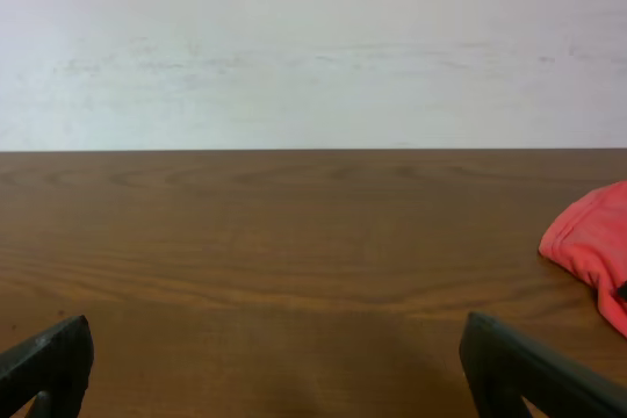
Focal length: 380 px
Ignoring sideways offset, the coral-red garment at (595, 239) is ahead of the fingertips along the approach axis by 232 mm.
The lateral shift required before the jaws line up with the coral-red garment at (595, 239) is 296 mm to the right.
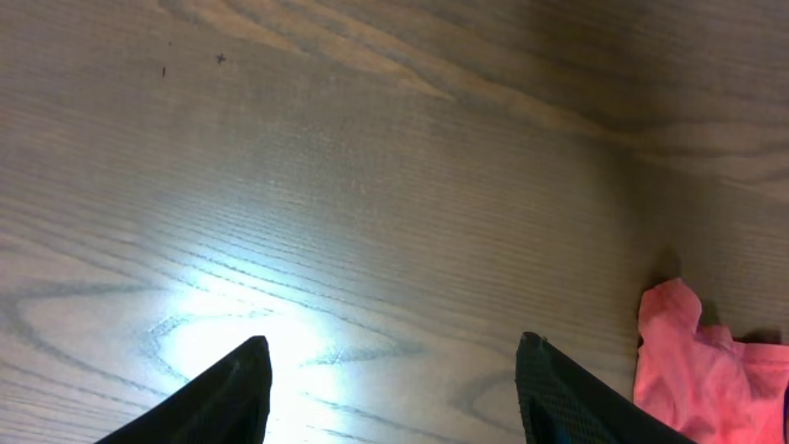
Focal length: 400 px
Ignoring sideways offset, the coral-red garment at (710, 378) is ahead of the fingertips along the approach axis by 141 mm.
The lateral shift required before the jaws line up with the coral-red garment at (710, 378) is 228 mm to the right.
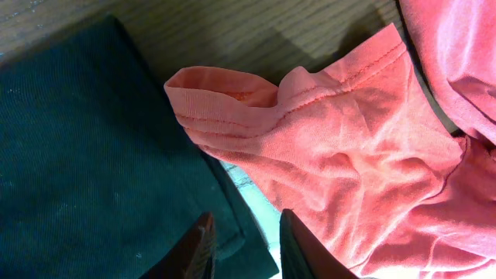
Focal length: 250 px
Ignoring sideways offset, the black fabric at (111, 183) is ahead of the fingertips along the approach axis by 39 mm.
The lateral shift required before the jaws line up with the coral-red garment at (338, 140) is 46 mm to the right.
